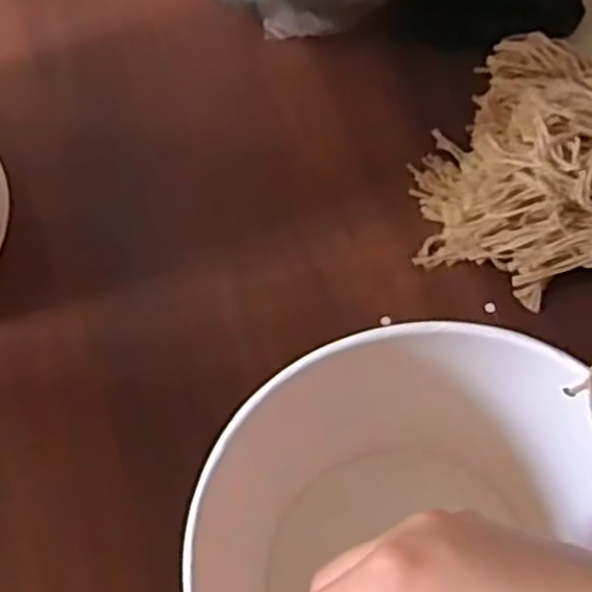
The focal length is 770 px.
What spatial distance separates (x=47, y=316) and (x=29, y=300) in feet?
0.051

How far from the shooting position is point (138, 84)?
50.9cm

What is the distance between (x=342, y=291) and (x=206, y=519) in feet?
0.492

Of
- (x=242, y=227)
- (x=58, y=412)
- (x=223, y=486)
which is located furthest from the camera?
(x=242, y=227)

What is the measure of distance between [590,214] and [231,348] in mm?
205

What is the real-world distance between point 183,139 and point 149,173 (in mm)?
31

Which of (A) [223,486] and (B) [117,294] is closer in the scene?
(A) [223,486]

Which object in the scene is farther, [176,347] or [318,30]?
[318,30]

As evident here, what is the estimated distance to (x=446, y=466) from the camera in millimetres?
375

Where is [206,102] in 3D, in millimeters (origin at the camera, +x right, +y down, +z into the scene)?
(-57, -121, 498)

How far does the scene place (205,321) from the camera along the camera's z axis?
16.87 inches

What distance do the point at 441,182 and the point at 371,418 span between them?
159mm

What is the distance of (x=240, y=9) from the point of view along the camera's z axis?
0.527 meters

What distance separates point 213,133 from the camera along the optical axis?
48.7 cm

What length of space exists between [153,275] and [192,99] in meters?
0.127

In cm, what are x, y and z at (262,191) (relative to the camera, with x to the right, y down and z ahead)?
(-2.0, -6.2, 46.6)

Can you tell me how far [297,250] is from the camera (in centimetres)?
44.7

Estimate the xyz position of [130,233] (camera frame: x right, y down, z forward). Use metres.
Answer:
(-0.098, -0.036, 0.458)

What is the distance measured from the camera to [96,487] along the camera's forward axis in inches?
15.48

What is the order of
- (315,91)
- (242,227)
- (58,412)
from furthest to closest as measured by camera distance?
1. (315,91)
2. (242,227)
3. (58,412)

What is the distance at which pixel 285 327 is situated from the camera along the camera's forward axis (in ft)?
1.396

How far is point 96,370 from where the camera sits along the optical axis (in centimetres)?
41.8

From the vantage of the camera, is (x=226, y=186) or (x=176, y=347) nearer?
(x=176, y=347)
